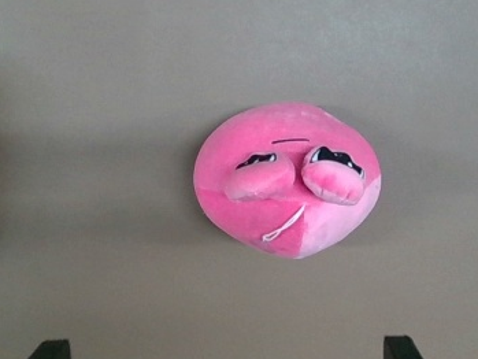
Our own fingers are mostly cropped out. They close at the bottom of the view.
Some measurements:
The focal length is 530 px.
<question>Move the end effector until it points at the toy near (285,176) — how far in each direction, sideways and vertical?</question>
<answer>Right 3.1cm; up 1.2cm.</answer>
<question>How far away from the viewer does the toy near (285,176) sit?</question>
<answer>About 42.7cm.</answer>
